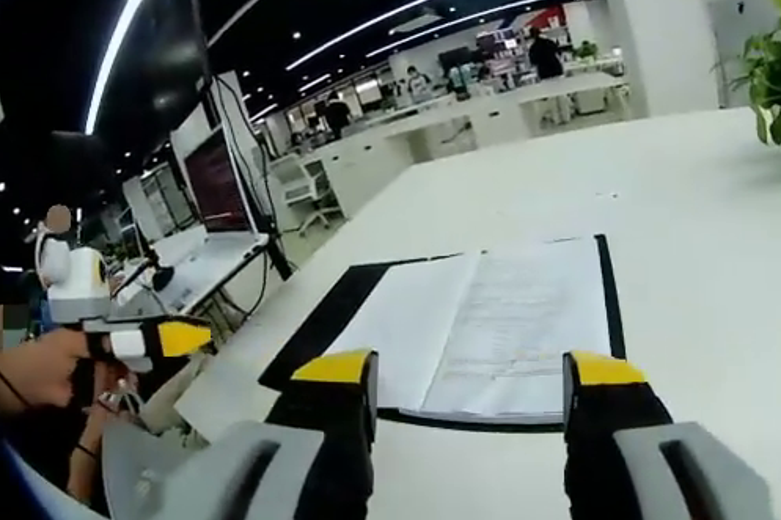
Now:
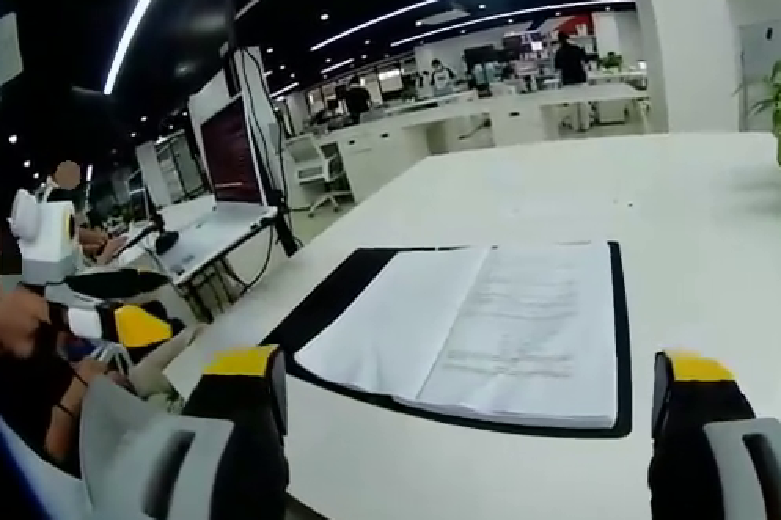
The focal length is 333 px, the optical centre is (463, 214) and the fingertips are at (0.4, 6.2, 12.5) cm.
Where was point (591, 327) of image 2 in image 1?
[585, 321]
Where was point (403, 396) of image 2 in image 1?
[408, 407]
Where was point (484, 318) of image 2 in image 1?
[480, 323]
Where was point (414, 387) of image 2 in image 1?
[417, 397]
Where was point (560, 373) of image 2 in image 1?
[557, 369]
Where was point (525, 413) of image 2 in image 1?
[528, 412]
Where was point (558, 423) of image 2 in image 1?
[559, 419]
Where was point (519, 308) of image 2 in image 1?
[513, 310]
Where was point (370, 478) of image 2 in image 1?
[384, 489]
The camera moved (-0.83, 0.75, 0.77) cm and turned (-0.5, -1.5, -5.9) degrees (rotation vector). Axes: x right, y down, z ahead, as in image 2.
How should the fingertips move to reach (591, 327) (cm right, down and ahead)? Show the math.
Same point in image 1: (585, 321)
Lens distortion: too large to triangulate
Estimated depth: about 31.8 cm
Right of the camera: about 13.5 cm
Down from the camera: about 12.0 cm
From the fingertips = (right, down, depth) - fingertips = (13.5, 12.0, 31.8) - (0.4, 6.2, 12.5) = (13.1, 5.8, 19.3) cm
Between the fingers? no
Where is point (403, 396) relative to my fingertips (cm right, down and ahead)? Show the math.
Same point in image 1: (408, 407)
Lens distortion: too large to triangulate
Estimated depth: about 28.8 cm
Right of the camera: about -5.9 cm
Down from the camera: about 18.0 cm
From the fingertips = (right, down, depth) - fingertips = (-5.9, 18.0, 28.8) - (0.4, 6.2, 12.5) = (-6.3, 11.8, 16.3) cm
Between the fingers? no
